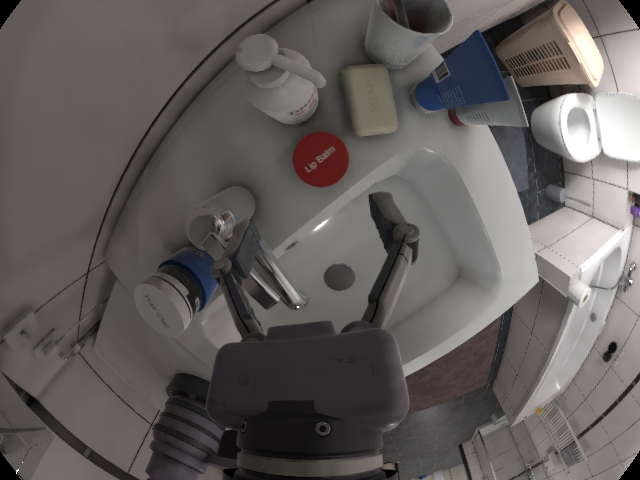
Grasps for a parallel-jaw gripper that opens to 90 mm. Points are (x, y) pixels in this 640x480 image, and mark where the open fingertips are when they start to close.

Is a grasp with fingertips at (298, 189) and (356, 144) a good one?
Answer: Yes

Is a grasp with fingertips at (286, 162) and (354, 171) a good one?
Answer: Yes

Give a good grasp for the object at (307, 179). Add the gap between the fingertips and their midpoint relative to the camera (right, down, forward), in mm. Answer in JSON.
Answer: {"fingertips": [[284, 165], [359, 154]], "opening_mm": 85, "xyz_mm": [2, -89, 244]}

